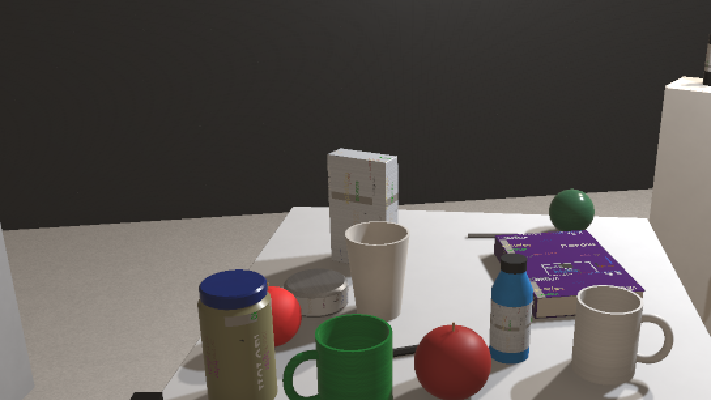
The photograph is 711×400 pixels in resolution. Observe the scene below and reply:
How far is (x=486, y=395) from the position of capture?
0.817m

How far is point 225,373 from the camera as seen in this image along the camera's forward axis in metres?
0.782

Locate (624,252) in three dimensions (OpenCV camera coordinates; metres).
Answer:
(0.421, 0.084, 1.167)

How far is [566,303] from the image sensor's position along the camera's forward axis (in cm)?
97.5

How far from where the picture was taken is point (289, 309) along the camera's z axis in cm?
90.9

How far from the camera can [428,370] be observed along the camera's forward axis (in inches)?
30.85

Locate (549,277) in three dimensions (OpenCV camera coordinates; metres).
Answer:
(0.264, 0.107, 1.021)

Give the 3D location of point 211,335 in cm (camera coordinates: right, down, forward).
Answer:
(-14.3, 13.5, 77.3)

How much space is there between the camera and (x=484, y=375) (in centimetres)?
78.5

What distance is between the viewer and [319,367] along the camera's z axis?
770 mm

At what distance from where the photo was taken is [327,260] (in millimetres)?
1173

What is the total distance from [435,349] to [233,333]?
0.673 feet

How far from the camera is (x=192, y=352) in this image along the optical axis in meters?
0.930
